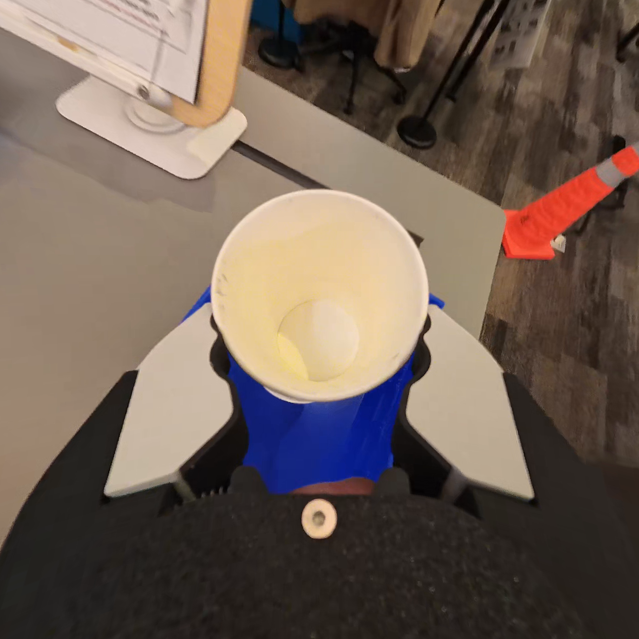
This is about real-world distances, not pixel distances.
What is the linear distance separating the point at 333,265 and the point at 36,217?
1.362ft

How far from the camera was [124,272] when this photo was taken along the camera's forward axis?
34.9 cm

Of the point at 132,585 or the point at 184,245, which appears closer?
the point at 132,585

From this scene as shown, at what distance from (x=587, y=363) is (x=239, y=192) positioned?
5.756ft

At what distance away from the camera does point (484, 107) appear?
189.4 centimetres

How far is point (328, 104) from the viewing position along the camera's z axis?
159.1 cm

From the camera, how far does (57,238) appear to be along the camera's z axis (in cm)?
34.6

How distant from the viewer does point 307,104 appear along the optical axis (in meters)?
0.52

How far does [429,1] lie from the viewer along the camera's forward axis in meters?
1.06

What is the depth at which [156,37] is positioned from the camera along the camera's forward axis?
26.7cm

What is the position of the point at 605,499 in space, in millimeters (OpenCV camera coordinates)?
(57, 36, 55)

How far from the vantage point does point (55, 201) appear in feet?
1.19

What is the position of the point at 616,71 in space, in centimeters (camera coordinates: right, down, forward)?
(261.1, -217.8, 248.1)

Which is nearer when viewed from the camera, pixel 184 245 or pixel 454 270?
pixel 184 245

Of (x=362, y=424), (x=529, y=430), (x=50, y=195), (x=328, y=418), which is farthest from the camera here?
(x=50, y=195)

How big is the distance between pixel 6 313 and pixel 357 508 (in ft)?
1.42

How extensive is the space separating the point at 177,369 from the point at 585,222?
2.36 metres

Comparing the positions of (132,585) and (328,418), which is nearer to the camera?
(132,585)

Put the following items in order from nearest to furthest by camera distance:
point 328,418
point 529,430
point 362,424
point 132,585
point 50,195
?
point 132,585 → point 529,430 → point 362,424 → point 328,418 → point 50,195

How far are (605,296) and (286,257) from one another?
211.6 cm

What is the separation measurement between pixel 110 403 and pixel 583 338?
6.306 feet

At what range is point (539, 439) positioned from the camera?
0.217ft

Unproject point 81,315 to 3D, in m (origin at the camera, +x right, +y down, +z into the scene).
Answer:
(-0.269, -0.005, 0.323)
